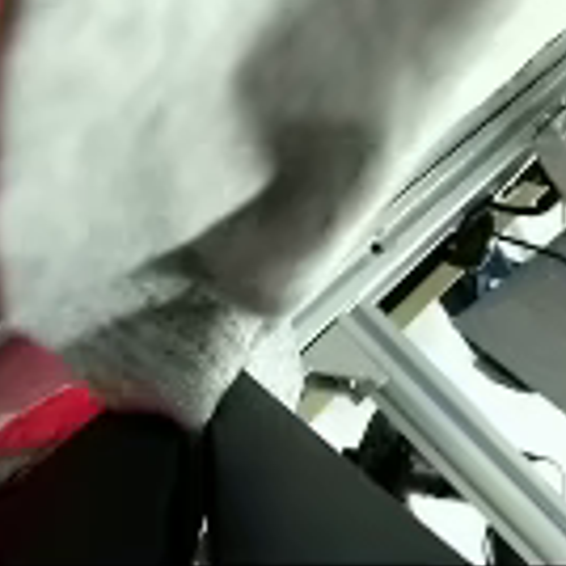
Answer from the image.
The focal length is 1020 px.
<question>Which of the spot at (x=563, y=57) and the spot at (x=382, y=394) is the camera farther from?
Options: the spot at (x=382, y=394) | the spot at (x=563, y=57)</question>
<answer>the spot at (x=563, y=57)</answer>
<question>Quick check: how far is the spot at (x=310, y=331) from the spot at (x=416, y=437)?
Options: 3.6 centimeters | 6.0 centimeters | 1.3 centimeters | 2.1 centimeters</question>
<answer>6.0 centimeters</answer>
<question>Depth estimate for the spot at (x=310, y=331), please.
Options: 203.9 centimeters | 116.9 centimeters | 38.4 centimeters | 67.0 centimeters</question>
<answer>38.4 centimeters</answer>
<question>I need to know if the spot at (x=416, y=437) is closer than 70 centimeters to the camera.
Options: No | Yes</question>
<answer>Yes</answer>
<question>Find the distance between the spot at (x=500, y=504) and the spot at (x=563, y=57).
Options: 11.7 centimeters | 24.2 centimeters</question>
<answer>24.2 centimeters</answer>
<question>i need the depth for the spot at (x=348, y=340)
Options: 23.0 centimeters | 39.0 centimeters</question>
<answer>39.0 centimeters</answer>
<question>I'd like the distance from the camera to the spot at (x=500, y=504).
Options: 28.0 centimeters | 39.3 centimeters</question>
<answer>39.3 centimeters</answer>
